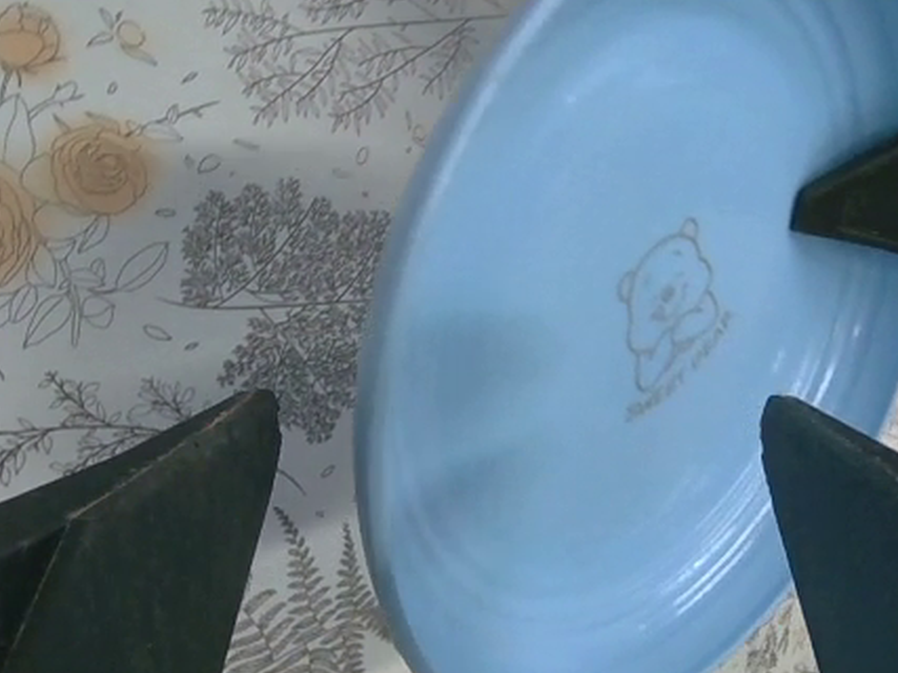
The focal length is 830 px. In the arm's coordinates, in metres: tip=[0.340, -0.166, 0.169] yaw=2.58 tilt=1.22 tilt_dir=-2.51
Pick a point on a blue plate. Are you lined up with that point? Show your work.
Blue plate: pixel (600, 295)
Where the gripper would land if lowered straight down: (465, 415)
Gap right in the picture ~ 0.034 m
Gap up in the picture ~ 0.027 m
Picture right, in the arm's axes = (cos(yaw), sin(yaw)) = (cos(2.58), sin(2.58)) = (-0.846, 0.533)
Picture up, in the arm's axes = (-sin(yaw), cos(yaw)) = (-0.533, -0.846)
Move = gap right * picture right + gap up * picture up = 0.034 * (-0.846, 0.533) + 0.027 * (-0.533, -0.846) = (-0.043, -0.005) m
New position = tip + move = (0.340, -0.166) + (-0.043, -0.005) = (0.297, -0.171) m
Distance to move = sqrt((-0.043)**2 + (-0.005)**2) = 0.043 m
Lined up (within 0.02 m)? 0.043 >= 0.02, so no
